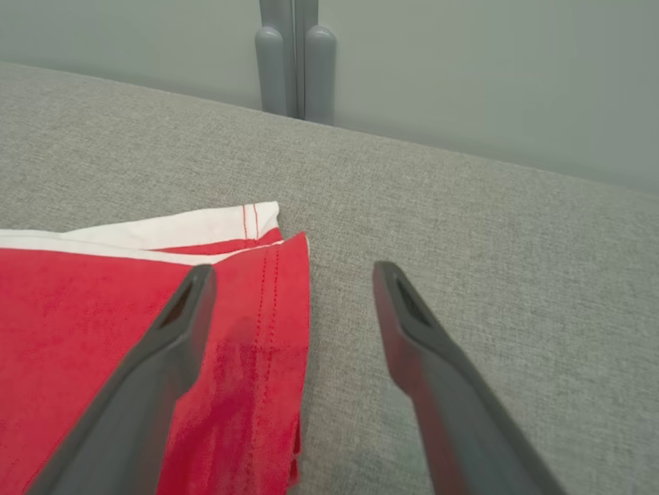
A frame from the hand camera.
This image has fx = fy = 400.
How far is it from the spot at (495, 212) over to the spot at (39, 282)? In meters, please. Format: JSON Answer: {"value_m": 0.224}
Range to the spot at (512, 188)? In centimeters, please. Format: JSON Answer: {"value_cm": 23.3}
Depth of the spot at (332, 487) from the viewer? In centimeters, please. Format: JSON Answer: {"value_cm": 14.1}
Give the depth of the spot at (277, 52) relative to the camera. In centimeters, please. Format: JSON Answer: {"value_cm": 51.0}
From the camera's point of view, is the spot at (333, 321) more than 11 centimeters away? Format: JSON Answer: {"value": true}
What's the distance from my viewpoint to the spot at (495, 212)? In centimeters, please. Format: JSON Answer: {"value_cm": 21.9}
